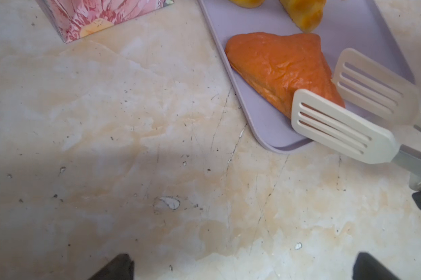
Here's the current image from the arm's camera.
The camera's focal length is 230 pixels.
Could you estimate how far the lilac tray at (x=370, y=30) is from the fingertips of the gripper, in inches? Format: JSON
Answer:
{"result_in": 14.4}
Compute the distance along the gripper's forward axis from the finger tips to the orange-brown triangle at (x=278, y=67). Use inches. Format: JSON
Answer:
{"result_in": 6.0}
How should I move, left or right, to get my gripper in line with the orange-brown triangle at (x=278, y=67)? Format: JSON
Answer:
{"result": "right"}
